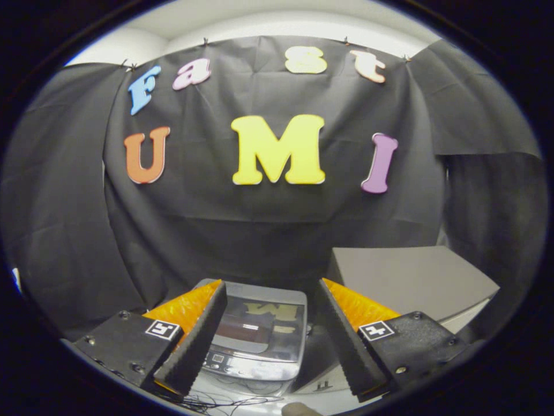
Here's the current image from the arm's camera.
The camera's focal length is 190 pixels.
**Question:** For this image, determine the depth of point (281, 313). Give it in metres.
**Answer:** Around 0.471 meters.

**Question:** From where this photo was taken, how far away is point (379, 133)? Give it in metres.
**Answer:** Approximately 0.664 meters.

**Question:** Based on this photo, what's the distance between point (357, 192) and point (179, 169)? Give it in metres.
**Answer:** roughly 0.787 meters

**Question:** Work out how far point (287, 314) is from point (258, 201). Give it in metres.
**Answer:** Around 0.489 meters, point to point.

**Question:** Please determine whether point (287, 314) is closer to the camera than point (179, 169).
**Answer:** yes

